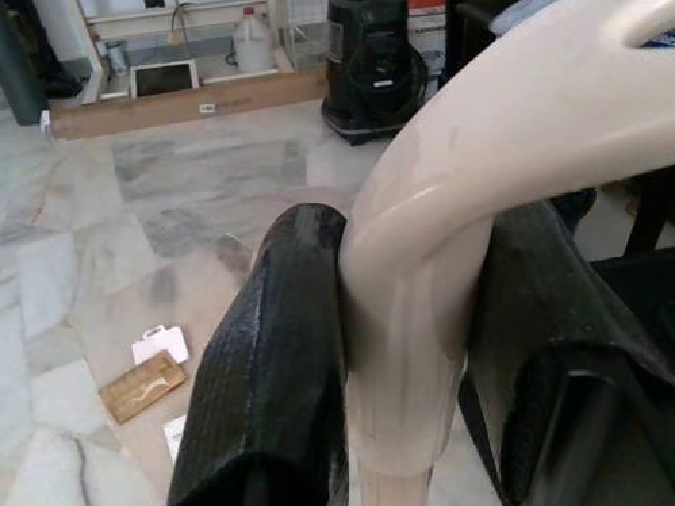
Input: Determine whether the point at x=64, y=367 is positioned farther from the camera than the point at x=475, y=267.
Output: Yes.
Input: What is the depth value of the point at x=204, y=283? Answer in millimetres. Say it as you would aloud.
Output: One thousand two hundred twenty-six millimetres.
Input: Does the point at x=25, y=474 appear closer to the camera than the point at x=399, y=276 in this picture?
Output: No.
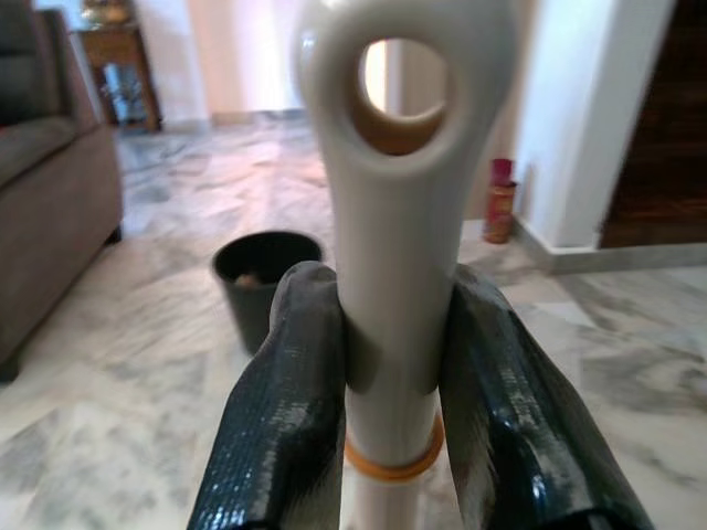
Input: Determine whether the point at x=432, y=371 is positioned farther from the camera than the point at x=73, y=484.
Output: No.
Input: What is the depth value of the point at x=396, y=200? Answer in millimetres. Say it as you would aloud.
Output: Sixty-three millimetres.
Input: Does the point at x=688, y=374 appear closer to the camera than the point at x=411, y=496 in this picture?
Output: No.
